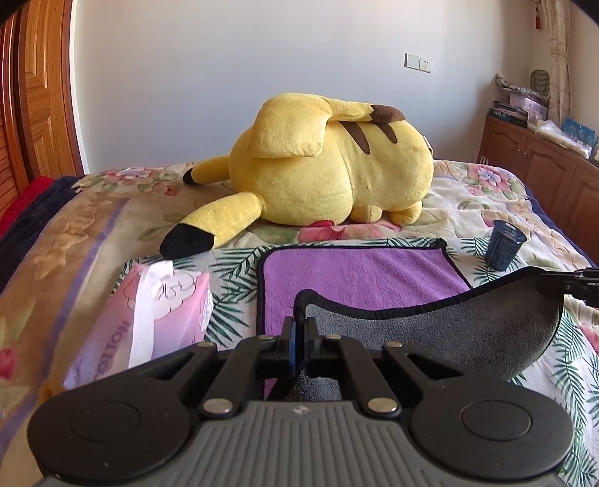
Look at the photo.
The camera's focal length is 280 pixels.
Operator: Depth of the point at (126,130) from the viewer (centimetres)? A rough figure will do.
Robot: 120
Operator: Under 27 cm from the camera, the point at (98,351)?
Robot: yes
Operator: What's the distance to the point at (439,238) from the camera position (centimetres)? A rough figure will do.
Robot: 43
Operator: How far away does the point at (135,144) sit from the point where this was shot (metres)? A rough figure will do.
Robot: 1.26
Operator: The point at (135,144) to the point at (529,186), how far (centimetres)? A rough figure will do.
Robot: 224
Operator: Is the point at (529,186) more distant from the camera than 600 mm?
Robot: yes
